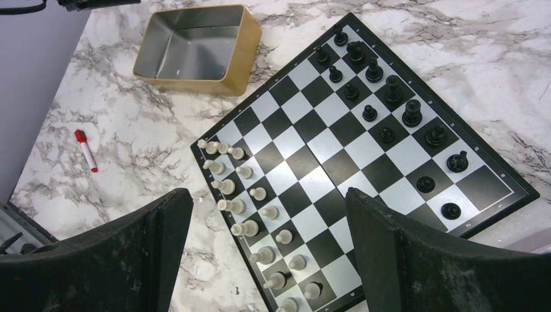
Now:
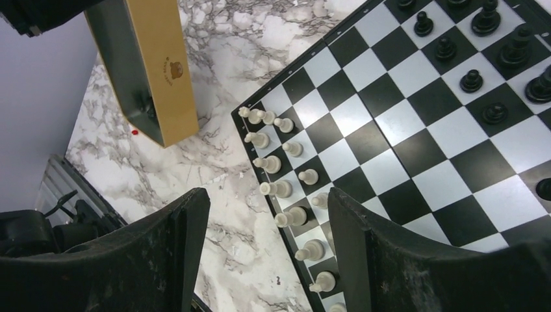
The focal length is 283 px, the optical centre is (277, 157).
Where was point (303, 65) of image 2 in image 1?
[250, 105]
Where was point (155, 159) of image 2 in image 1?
[116, 193]
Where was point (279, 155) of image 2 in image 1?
[233, 179]
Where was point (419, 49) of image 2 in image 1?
[334, 92]
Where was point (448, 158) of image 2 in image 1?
[360, 169]
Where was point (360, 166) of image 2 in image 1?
[298, 181]
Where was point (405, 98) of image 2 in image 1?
[327, 127]
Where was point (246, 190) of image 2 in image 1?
[205, 212]
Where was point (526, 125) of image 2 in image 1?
[406, 142]
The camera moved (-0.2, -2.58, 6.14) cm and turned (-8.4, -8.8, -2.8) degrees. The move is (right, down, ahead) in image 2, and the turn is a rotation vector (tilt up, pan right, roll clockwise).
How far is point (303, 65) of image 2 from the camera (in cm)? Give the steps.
Same point in image 1: (250, 105)
Lens distortion: small
Without the rotation = (250, 105) rotated by (8.4, 8.8, 2.8) degrees = (297, 60)
Shift in x = 297 - 303 = -6 px, too small to triangulate
Depth ≈ 30.8 cm
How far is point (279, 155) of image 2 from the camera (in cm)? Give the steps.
Same point in image 1: (233, 179)
Lens distortion: small
Without the rotation = (233, 179) rotated by (8.4, 8.8, 2.8) degrees = (277, 136)
Shift in y = 136 - 155 = -19 px
Pixels from centre = 136 - 157 = -21 px
Depth = (focal length * move down - pixels from centre * move ahead) / shift = (283 * (-2.58) - (-21) * 6.14) / (-19) = (-730.14 - (-128.94)) / (-19) = -601.2 / (-19) = 31.6 cm
